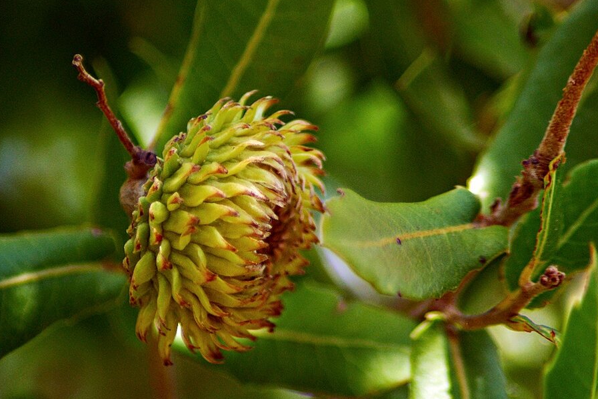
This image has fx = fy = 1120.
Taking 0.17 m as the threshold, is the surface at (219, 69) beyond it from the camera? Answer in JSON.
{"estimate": false}
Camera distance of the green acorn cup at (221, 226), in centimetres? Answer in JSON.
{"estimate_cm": 12.0}
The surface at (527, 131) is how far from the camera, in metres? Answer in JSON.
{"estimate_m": 0.138}
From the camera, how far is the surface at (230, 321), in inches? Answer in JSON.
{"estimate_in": 4.8}
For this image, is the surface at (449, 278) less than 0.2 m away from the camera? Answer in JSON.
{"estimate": true}
